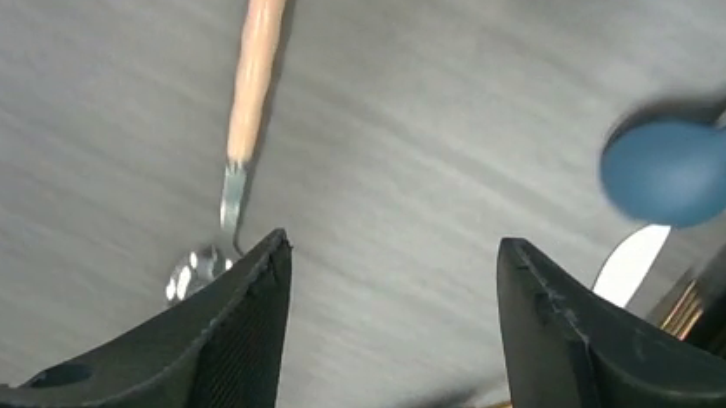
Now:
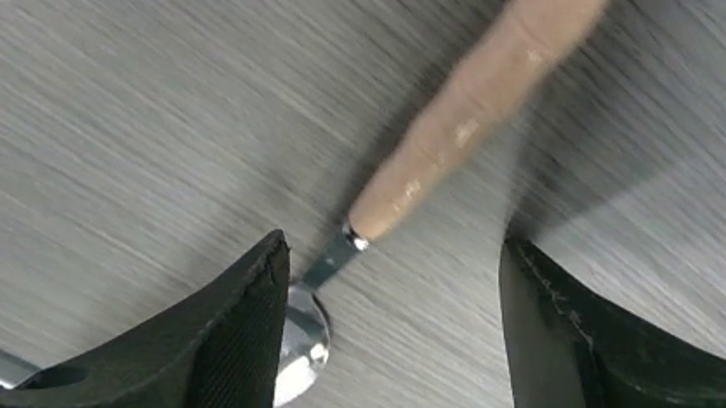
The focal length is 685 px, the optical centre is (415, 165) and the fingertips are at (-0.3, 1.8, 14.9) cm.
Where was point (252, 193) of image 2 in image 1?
[169, 164]
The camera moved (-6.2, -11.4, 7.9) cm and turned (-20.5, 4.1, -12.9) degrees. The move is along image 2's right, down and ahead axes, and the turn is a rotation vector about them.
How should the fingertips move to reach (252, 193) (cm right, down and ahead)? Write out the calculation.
In image 1: (169, 164)
Lens distortion: small
With the camera's turn undone = (169, 164) rotated by (20.5, -4.1, 12.9) degrees = (125, -164)
Disparity in y = -164 - 193 = -357 px
Pixels from centre = -164 - 165 = -329 px
Depth = (focal length · move down - pixels from centre · move ahead) / disparity = (685 · (-11.4) - (-329) · 7.9) / (-357) = (-7809 - (-2599.1)) / (-357) = -5209.9 / (-357) = 14.6 cm
Right of the camera = (x - centre x) · depth / focal length = (252 - 415) · 14.6 / 685 = -3.5 cm
Down from the camera = (y - centre y) · depth / focal length = (193 - 165) · 14.6 / 685 = 0.6 cm
Offset = (right, down, depth) - fingertips = (-3.5, 0.6, 14.6) - (-0.3, 1.8, 14.9) = (-3.2, -1.2, -0.3) cm
Between the fingers? maybe
